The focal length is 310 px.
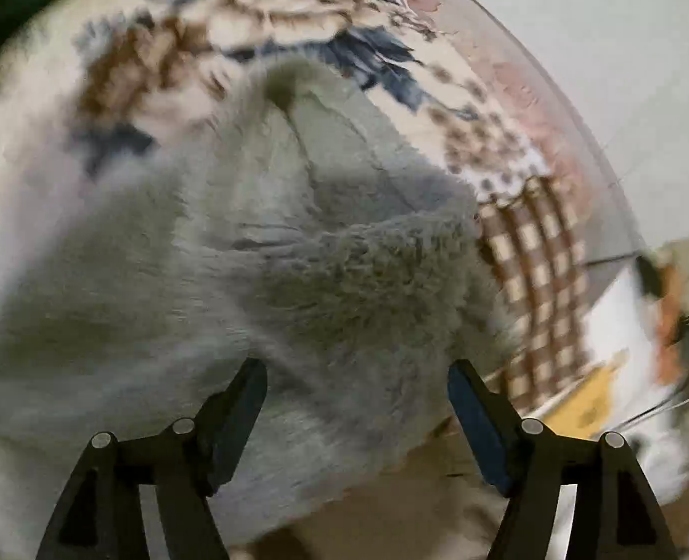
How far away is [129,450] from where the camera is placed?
0.053 meters

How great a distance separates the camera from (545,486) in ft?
0.140

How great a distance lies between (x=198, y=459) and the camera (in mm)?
60

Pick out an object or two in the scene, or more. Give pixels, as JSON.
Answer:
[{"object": "pants", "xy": [258, 268]}]

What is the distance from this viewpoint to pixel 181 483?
0.047 metres

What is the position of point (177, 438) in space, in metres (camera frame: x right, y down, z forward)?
(-0.042, 0.039, 0.061)

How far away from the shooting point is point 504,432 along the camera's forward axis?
0.213ft

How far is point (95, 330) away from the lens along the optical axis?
0.096 metres

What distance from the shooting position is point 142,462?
5.0cm

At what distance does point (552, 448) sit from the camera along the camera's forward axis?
54 millimetres
